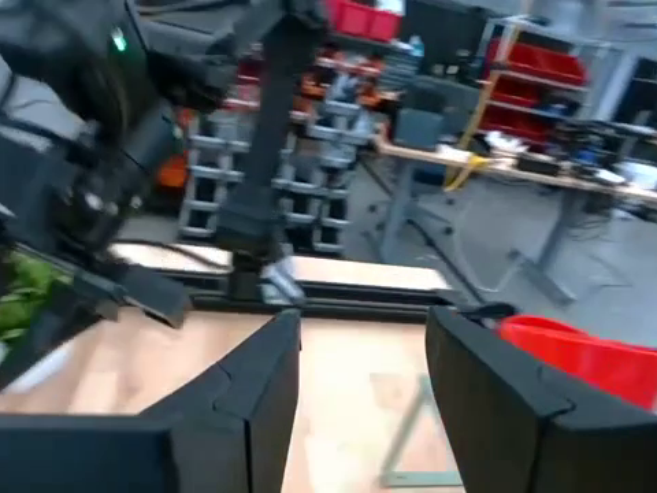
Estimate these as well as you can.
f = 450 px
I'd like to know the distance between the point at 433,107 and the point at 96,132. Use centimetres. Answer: Somewhere around 225.2 cm.
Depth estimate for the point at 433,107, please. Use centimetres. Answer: Maybe 230.9 cm.
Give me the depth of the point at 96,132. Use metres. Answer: Somewhere near 0.262 m.
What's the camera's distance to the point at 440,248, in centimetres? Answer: The depth is 314.5 cm.
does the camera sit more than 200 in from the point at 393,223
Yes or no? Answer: No
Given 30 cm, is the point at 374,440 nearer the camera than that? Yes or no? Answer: No
